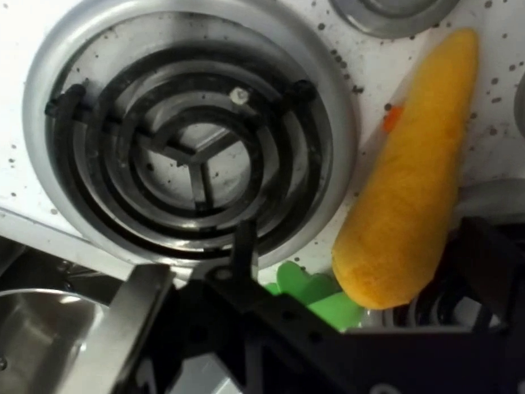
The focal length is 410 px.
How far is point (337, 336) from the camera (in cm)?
8.6
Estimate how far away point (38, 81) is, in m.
0.158
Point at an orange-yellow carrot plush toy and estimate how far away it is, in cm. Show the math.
Position in the image: (408, 179)
Opposite edges: (363, 307), (477, 35)
Span in pixels = sqrt((477 - 363)^2 + (307 - 35)^2) = 295 px
Actual span ≈ 11.3 cm
Depth = focal length * actual span / span in pixels = 410 * 11.3 / 295 = 15.7 cm
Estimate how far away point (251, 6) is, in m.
0.148
